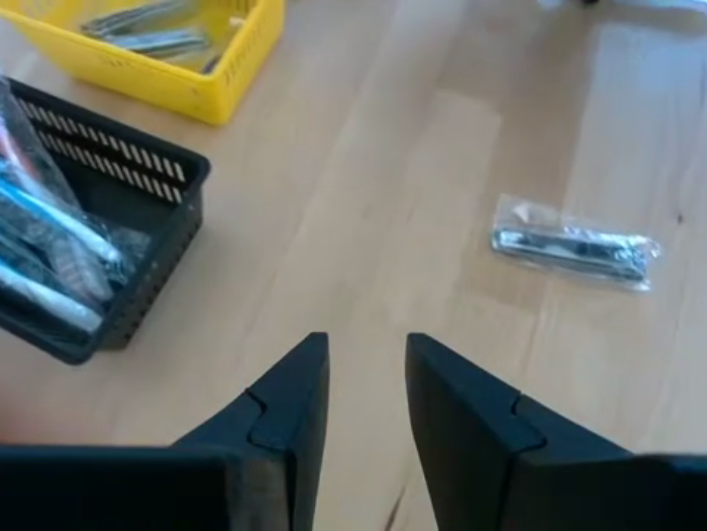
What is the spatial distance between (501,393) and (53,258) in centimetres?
23.2

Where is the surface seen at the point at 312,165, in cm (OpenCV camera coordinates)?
(-2.5, -6.1, 29.2)

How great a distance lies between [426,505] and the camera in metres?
0.225

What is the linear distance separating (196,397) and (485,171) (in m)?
0.210

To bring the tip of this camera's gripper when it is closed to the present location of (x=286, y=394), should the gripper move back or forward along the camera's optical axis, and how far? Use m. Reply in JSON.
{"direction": "back", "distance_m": 0.037}

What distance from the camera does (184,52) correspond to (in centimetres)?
31.7

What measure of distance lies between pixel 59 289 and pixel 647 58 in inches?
15.36

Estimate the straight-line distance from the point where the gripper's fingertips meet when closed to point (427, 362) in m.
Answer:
0.024

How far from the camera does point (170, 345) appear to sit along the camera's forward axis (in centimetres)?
24.8

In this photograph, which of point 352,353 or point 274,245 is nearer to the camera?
point 352,353

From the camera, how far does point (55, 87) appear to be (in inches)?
12.18

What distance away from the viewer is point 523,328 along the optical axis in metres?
0.259

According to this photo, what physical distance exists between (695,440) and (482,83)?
0.769ft

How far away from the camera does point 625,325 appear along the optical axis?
0.262m

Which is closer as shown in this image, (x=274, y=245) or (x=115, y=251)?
(x=115, y=251)

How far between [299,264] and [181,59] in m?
0.170

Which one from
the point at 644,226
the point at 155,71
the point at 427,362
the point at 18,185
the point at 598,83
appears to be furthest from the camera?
the point at 598,83

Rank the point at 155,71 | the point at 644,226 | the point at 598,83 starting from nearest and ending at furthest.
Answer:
the point at 155,71
the point at 644,226
the point at 598,83

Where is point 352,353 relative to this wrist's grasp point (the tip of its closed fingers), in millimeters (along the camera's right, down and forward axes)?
(-3, 26, 141)

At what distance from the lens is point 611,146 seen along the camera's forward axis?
0.999 feet

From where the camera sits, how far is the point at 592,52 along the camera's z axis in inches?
13.11

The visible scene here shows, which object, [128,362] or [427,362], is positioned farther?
[128,362]

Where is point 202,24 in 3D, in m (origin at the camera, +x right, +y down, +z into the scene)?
(-0.107, -0.170, 0.329)

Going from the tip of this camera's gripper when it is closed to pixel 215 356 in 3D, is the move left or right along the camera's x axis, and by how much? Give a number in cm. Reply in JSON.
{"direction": "left", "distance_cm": 7.6}

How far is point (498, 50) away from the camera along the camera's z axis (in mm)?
331

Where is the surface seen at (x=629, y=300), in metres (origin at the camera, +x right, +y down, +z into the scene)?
(0.149, 0.019, 0.267)

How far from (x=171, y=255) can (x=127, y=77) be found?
123mm
